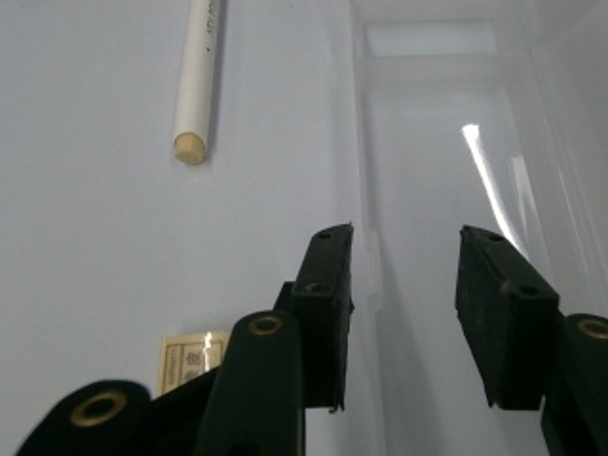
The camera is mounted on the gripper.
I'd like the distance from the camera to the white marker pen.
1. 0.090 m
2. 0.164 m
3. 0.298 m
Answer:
2. 0.164 m
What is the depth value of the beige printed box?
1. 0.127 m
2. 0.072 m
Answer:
1. 0.127 m
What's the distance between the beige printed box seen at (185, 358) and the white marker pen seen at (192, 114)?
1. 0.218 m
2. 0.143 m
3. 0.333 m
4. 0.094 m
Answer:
4. 0.094 m
